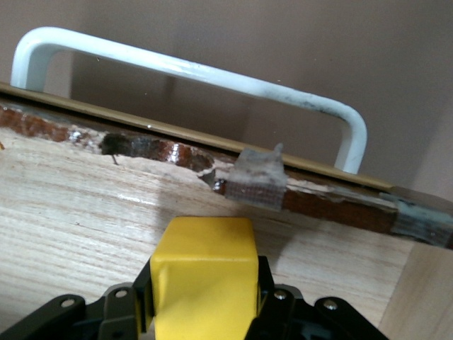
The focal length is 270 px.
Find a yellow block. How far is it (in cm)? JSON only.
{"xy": [205, 258], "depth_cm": 12.8}
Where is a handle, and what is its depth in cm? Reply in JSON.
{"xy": [35, 49], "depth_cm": 12.3}
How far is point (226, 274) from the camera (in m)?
0.128
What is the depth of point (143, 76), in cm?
26.3
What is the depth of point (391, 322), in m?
0.174
